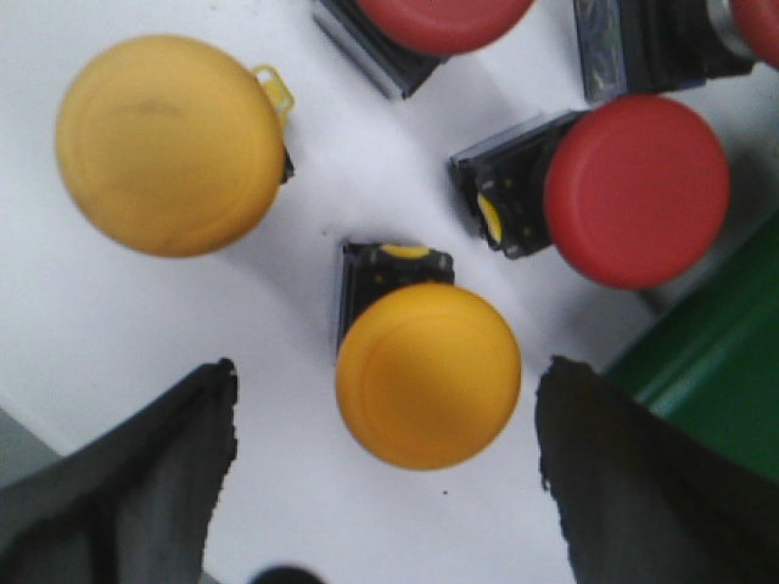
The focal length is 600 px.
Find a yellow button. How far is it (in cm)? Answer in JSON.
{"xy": [426, 376], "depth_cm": 11.7}
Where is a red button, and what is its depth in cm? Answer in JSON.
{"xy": [635, 187], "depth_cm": 11.8}
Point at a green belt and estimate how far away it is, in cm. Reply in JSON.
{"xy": [718, 353], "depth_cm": 13.6}
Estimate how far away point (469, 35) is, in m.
0.108
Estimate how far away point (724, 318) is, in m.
0.137
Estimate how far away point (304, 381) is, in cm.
19.3
